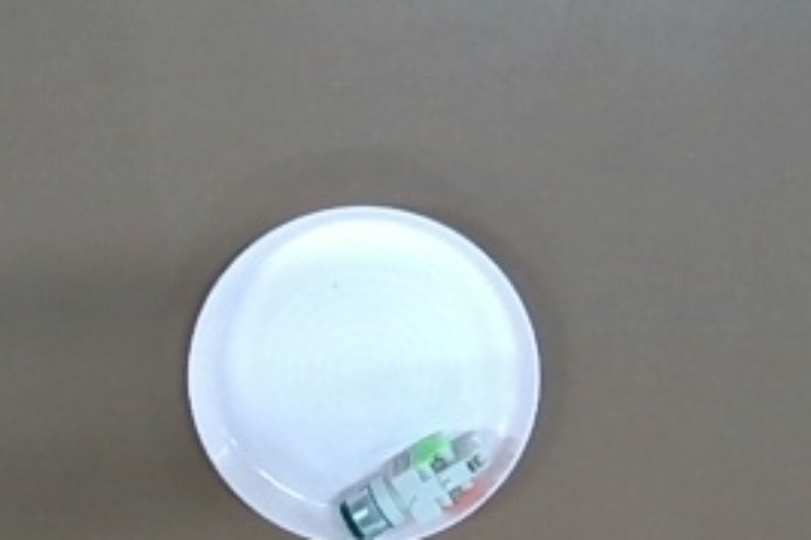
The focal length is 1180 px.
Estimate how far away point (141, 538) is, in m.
0.652
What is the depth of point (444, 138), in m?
0.610
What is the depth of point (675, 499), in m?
0.649
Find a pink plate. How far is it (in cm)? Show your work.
Location: (329, 317)
Opposite edges: (189, 377), (539, 377)
Apparent size = 539 - 189 = 350 px
Physical size ≈ 18.5 cm
Distance = focal length * physical size / apparent size = 1180 * 18.5 / 350 = 62.4 cm
